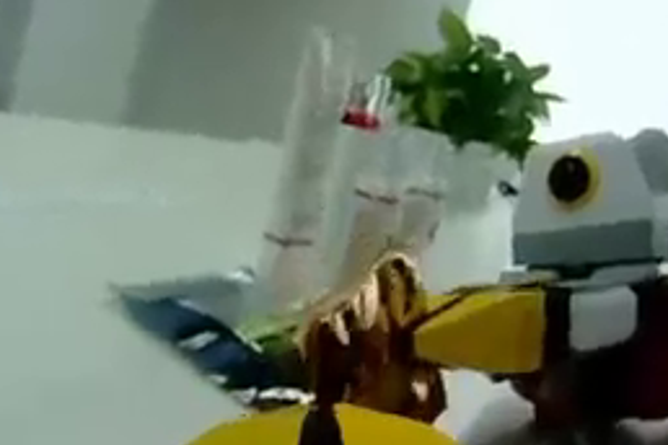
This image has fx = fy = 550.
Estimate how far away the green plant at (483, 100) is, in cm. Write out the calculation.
Physical size ≈ 30.3 cm
Edges: (405, 53), (534, 131)
Size in pixels = √((534 - 405)² + (131 - 53)²) = 151 px
Distance = focal length × physical size / size in pixels = 550 × 30.3 / 151 = 110.4 cm
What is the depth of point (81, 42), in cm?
256.6
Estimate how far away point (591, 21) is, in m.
2.204
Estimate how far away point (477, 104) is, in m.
1.027
